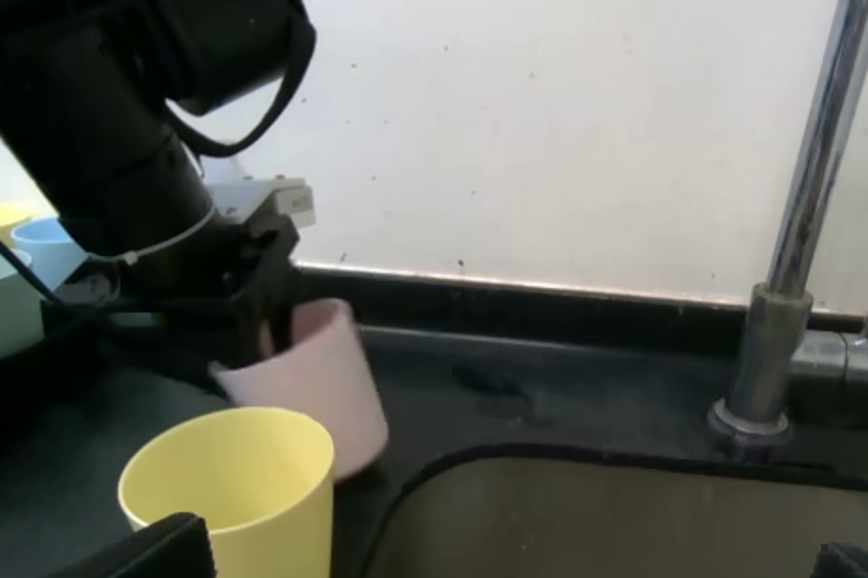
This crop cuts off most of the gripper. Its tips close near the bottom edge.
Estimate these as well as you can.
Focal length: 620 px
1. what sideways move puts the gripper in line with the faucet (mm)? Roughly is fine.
Right 165 millimeters.
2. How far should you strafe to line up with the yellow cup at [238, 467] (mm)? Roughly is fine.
Left 126 millimeters.
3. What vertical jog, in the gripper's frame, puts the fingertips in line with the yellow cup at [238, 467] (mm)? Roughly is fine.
Down 105 millimeters.
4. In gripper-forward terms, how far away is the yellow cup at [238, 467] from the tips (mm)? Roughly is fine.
147 millimeters.
